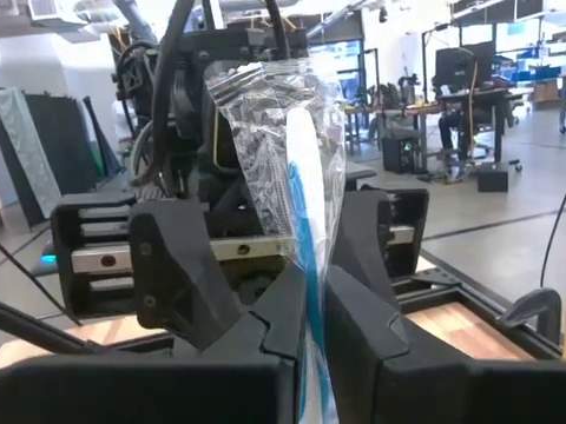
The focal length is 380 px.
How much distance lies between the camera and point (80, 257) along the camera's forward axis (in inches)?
6.52

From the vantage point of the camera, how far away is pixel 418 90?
16.554 ft

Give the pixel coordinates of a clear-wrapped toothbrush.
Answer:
[303,224]

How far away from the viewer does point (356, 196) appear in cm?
18.5

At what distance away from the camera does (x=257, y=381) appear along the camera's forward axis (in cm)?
3.3

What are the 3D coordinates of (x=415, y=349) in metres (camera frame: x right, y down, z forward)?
(0.021, 0.022, 0.061)

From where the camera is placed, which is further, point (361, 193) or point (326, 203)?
point (361, 193)

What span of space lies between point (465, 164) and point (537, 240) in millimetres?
1936

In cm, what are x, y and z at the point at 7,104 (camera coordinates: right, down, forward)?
(-302.6, -118.6, 415.0)

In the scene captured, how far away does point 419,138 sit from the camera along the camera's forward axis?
468.6cm

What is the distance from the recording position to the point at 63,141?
4803 millimetres

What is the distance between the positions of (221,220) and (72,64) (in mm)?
5952

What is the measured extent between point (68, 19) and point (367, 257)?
5.80 metres

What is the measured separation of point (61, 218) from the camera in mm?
160

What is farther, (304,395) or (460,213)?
(460,213)

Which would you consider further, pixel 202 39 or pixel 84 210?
pixel 202 39

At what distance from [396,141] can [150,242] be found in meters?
4.99

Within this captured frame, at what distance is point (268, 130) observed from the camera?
102 mm
